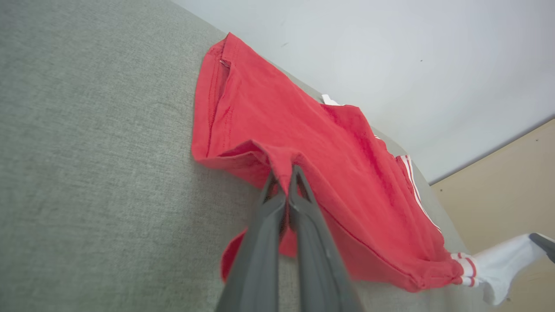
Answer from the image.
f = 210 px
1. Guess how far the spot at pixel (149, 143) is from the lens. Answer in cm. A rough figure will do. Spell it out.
fourteen centimetres
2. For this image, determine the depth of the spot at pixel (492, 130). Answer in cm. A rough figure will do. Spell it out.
ninety-six centimetres
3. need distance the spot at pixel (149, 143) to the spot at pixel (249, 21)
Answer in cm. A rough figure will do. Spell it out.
forty-seven centimetres
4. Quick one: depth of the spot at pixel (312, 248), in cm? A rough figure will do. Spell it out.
six centimetres
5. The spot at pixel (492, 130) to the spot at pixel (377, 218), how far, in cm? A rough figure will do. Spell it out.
one hundred sixteen centimetres
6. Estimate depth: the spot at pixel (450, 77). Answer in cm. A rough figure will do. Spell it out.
sixty-nine centimetres
